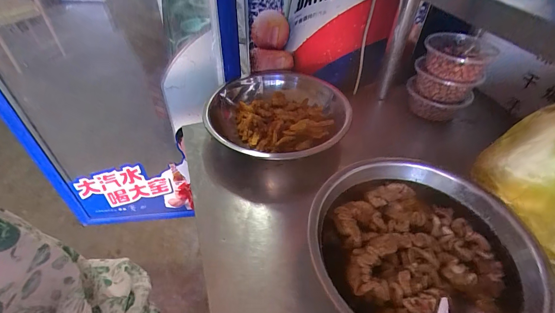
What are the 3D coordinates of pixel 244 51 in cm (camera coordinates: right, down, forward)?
(-12.2, -39.1, 111.0)

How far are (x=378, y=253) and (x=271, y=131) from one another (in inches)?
13.59

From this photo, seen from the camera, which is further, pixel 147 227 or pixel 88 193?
pixel 147 227

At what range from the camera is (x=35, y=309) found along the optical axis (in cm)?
22.3

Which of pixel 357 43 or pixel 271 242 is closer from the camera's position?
pixel 271 242

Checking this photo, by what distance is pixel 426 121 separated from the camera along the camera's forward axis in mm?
759

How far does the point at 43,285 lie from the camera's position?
0.222 m

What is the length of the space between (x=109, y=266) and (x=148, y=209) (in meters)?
0.814

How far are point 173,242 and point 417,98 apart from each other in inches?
46.69

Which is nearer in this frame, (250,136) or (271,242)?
(271,242)

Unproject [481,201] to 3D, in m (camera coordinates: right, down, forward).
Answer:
(0.322, 0.071, 0.470)

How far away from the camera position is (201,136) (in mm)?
672

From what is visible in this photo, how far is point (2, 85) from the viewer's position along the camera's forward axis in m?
0.732

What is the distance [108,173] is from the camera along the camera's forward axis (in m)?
0.936

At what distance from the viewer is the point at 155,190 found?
3.327 feet

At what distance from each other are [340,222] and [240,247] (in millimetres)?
167

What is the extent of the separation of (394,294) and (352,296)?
0.053 meters

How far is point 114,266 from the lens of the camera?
0.316 m

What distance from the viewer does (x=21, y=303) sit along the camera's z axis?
21.3cm

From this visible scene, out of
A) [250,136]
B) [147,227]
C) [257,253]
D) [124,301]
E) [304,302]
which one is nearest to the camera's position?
[124,301]

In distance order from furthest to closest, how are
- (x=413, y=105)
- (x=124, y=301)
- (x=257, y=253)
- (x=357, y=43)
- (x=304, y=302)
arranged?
(x=357, y=43) > (x=413, y=105) > (x=257, y=253) > (x=304, y=302) > (x=124, y=301)

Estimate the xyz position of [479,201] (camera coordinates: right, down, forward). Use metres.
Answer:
(0.320, 0.072, 0.472)

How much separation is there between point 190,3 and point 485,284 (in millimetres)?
2685
